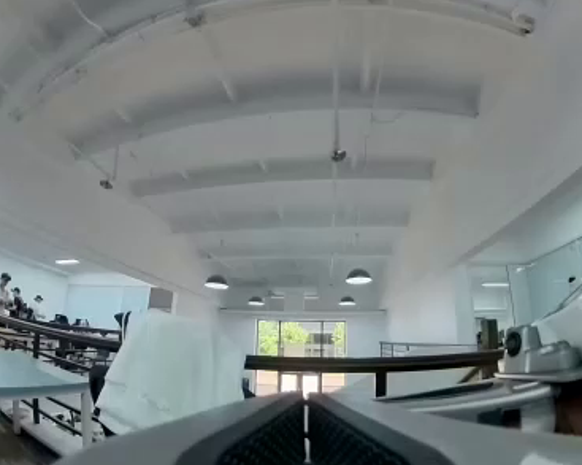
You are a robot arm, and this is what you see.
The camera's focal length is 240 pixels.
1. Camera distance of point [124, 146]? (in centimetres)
About 323.9 cm from the camera.
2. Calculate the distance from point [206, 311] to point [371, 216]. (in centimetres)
552.4 cm or so.
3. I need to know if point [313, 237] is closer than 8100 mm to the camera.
Yep.
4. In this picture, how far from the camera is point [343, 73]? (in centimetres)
236.3 cm, roughly.
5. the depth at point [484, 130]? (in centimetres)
Point [484, 130] sits about 228.2 cm away.
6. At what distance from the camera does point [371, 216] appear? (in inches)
200.5 in or so.
